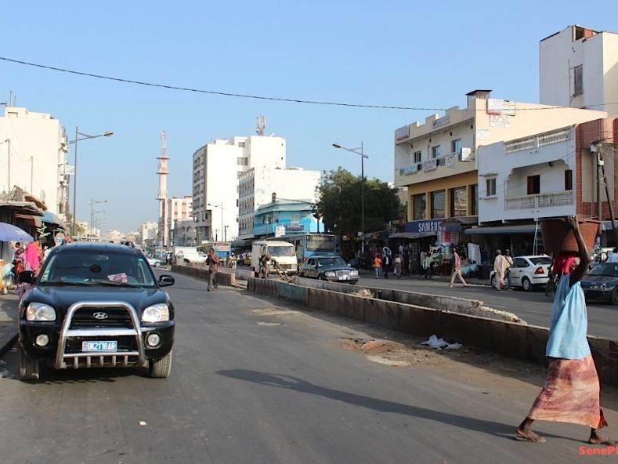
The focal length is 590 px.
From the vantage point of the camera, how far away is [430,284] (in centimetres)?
3211

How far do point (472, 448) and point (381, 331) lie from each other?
840 cm

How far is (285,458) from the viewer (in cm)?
486

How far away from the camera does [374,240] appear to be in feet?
175

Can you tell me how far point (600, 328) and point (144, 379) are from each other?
10.7m

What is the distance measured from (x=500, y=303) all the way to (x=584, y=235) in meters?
15.4

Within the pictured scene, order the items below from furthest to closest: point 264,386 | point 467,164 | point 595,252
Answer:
point 467,164
point 595,252
point 264,386

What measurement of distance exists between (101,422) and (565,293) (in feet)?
15.1

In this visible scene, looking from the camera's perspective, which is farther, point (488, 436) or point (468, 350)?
point (468, 350)

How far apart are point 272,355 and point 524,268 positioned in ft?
63.2

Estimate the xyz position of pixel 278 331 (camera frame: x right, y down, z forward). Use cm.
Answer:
(-68, 223, 1325)

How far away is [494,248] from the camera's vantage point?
1535 inches

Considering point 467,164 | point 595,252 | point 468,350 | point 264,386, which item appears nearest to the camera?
point 264,386

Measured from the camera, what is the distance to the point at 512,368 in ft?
29.2

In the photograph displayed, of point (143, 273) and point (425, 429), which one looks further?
point (143, 273)

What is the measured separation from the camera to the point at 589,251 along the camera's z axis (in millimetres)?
5290

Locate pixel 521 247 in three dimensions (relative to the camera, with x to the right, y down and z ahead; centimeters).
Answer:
(1308, 94, 3628)

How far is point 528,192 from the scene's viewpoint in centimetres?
3711

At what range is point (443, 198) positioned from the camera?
45.8m

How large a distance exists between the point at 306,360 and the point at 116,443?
456cm

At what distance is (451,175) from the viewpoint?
43.7 m

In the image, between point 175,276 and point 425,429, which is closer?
point 425,429

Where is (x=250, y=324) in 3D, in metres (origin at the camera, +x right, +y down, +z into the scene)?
(-1.44, 2.26, 14.63)
